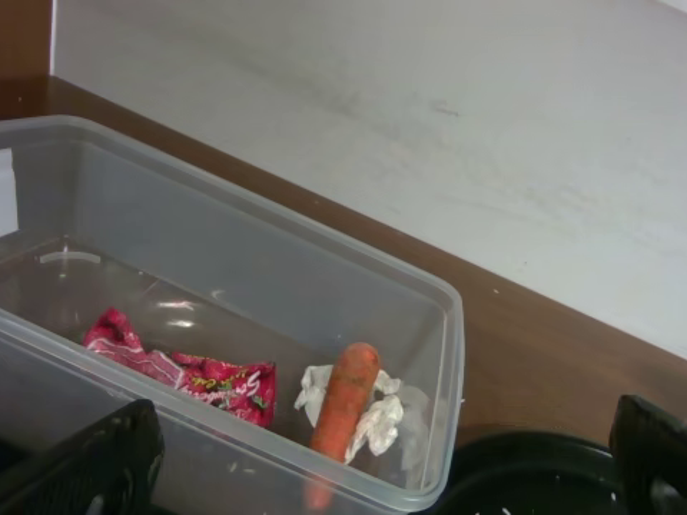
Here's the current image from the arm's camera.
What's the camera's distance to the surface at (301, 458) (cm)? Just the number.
17.6
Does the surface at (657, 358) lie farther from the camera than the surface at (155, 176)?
yes
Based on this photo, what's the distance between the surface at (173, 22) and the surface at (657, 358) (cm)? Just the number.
76.2
